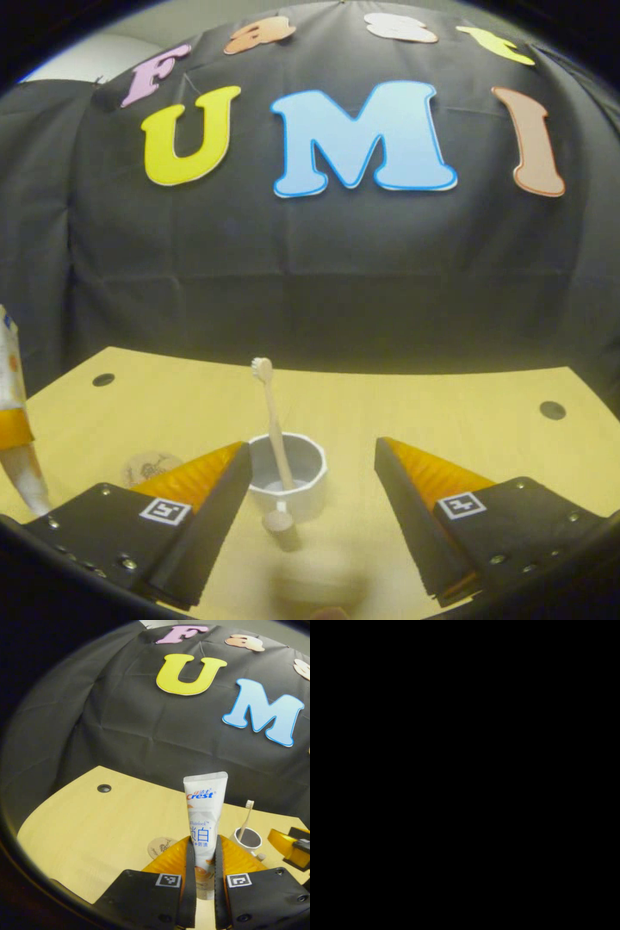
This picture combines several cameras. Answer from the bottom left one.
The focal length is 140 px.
[request] Is the pale wooden desktop at (x=98, y=826) more remote from the camera than the white round cup at (x=248, y=840)?
[A] No [B] Yes
[reply] [B]
[request] How far is the white plastic toothpaste tube at (x=204, y=822) from me, looking through this camera?
[A] 4.0 inches [B] 7.6 inches [C] 14.3 inches [D] 2.1 inches
[reply] [A]
[request] Compare the spot at pixel (x=141, y=741) with the dark drawing at (x=159, y=846): which one is closer to the camera?
[A] the spot at pixel (x=141, y=741) [B] the dark drawing at (x=159, y=846)
[reply] [B]
